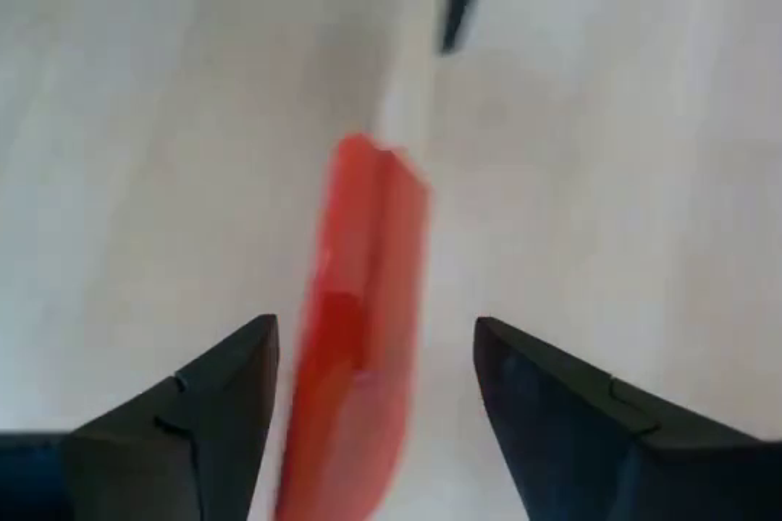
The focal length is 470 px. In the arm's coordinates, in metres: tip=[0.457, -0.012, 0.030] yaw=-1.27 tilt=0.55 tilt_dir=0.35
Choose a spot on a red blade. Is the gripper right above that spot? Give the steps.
Red blade: at (320, 458)
Spot straight below the gripper: (372, 342)
Error right in the picture ~ -0.013 m
Error up in the picture ~ -0.023 m
Picture right, in the arm's axes = (cos(yaw), sin(yaw)) = (cos(-1.27), sin(-1.27)) = (0.296, -0.955)
Picture up, in the arm's axes = (-sin(yaw), cos(yaw)) = (0.955, 0.296)
Move = error right * picture right + error up * picture up = -0.013 * (0.296, -0.955) + (-0.023) * (0.955, 0.296) = (-0.026, 0.006) m
Target = tip + move = (0.457, -0.012) + (-0.026, 0.006) = (0.431, -0.006) m
Distance to move = sqrt((-0.026)**2 + 0.006**2) = 0.027 m
Lined up (within 0.02 m)? 0.027 >= 0.02, so no
